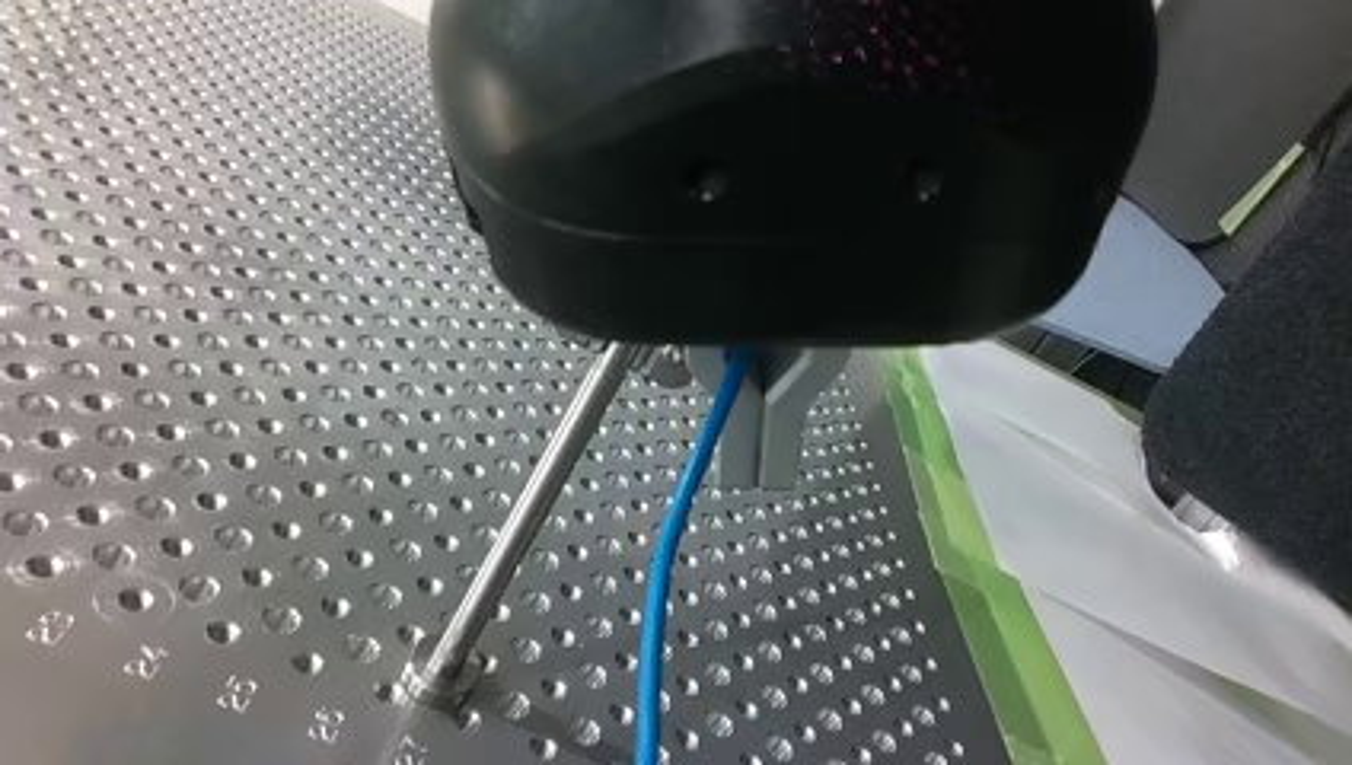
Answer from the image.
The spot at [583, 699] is 0.000 m above the table.
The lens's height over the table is 0.184 m.
